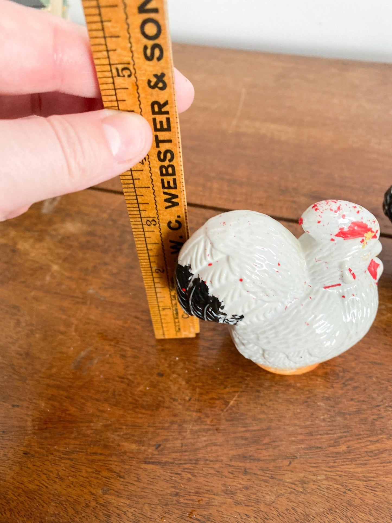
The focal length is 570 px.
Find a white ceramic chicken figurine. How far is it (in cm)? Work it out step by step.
Location: (285, 283)
Opposite edges: (177, 283), (378, 279)
Size in the image = sqrt((378 - 177)^2 + (283 - 279)^2) = 201 px
Real size ≈ 9.3 cm
Distance = focal length * real size / size in the image = 570 * 9.3 / 201 = 26.4 cm
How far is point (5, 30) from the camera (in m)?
0.27
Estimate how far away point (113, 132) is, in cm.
23.9
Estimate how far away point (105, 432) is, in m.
0.30
